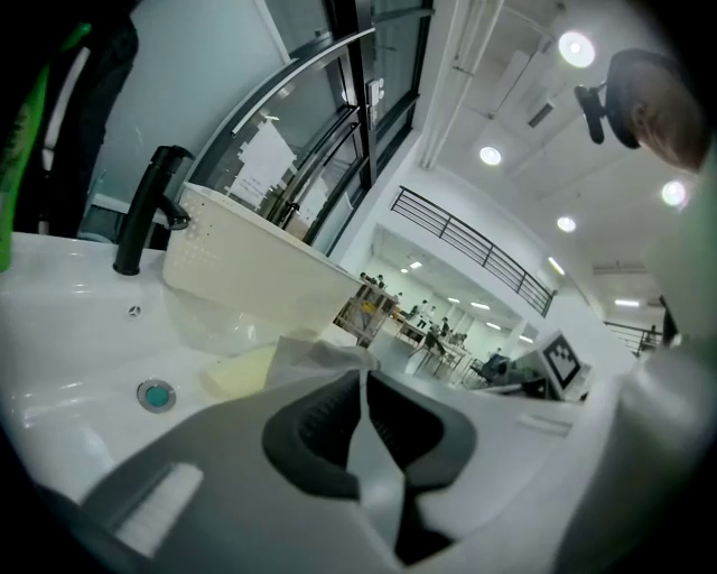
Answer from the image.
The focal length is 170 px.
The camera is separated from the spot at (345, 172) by 7.1 feet.
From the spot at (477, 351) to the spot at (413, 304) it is 8.8 feet.
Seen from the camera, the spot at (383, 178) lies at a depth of 10.7 feet.
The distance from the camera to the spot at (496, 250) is 14.1 feet.
